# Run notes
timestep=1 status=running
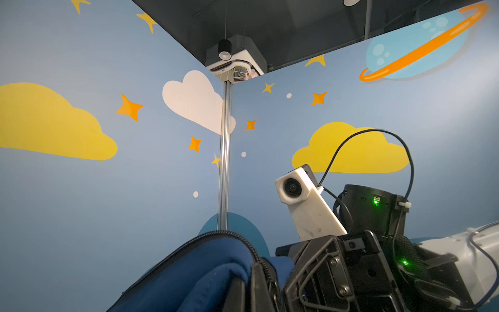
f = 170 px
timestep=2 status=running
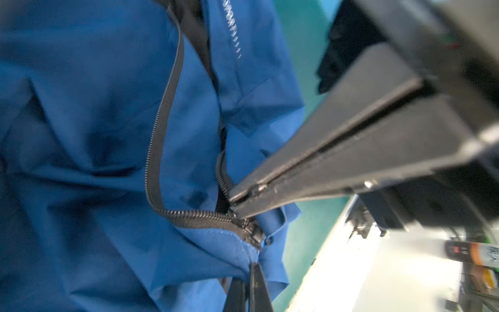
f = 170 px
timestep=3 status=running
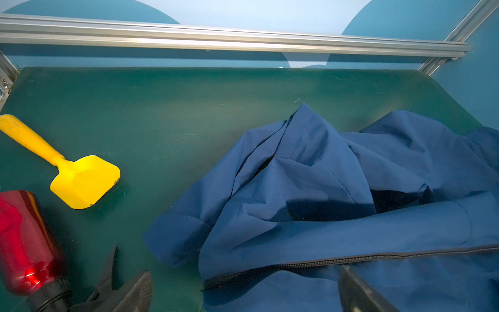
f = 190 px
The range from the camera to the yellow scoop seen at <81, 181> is 248 mm.
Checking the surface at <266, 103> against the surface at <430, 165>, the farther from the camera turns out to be the surface at <266, 103>.
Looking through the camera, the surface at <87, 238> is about 227 mm away.
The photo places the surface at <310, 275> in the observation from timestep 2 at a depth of 328 mm.
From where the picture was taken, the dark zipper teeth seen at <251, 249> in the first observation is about 97 mm away.
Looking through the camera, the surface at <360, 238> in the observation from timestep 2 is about 414 mm away.
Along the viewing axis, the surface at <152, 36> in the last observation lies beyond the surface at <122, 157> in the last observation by 72 mm.
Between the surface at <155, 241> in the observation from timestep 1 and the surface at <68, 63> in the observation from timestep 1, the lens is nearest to the surface at <68, 63> in the observation from timestep 1.
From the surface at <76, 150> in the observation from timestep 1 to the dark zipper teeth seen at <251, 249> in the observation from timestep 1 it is 496 mm.
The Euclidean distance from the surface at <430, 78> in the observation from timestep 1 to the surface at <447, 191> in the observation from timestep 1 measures 300 mm.
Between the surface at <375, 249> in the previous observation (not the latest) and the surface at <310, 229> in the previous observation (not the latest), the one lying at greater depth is the surface at <375, 249> in the previous observation (not the latest).
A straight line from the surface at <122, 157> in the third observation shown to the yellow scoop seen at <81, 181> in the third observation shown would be 63 mm long.
